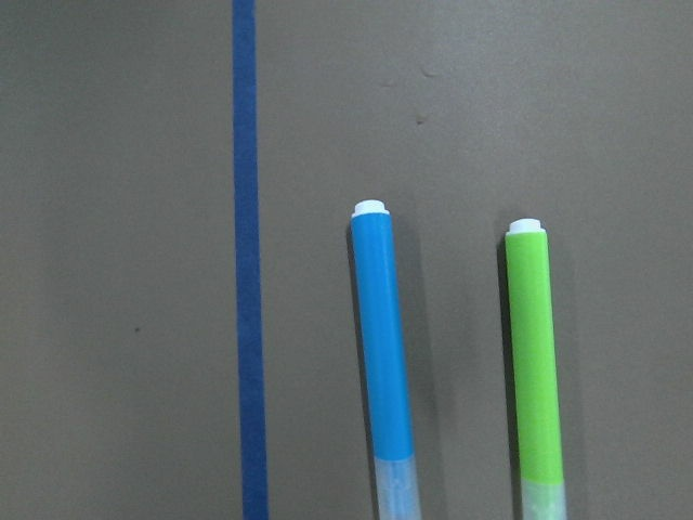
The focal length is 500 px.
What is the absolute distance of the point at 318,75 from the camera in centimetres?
21.5

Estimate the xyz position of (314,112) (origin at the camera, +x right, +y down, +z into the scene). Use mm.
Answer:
(-14, -62, 213)

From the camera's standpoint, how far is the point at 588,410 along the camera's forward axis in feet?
0.638

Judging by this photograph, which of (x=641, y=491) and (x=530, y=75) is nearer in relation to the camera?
(x=641, y=491)

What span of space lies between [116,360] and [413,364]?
0.120 metres

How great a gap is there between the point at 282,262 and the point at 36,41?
149mm

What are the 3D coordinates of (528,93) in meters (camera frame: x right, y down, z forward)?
(0.077, -0.069, 0.211)

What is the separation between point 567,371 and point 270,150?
0.494ft

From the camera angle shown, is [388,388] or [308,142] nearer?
[388,388]

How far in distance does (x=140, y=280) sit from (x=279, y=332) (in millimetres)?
62

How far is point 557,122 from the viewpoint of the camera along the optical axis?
0.686 ft

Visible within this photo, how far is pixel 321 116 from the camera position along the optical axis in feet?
0.698

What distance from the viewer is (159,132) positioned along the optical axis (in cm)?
21.4

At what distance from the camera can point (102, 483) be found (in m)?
0.197

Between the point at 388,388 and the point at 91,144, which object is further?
the point at 91,144

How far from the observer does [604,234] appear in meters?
0.203

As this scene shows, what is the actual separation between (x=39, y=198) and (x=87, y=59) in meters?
0.065

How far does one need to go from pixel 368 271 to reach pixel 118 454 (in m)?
0.123

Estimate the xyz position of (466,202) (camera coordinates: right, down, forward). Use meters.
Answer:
(0.049, -0.023, 0.206)

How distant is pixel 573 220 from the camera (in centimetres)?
20.4

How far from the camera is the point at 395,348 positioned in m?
0.188
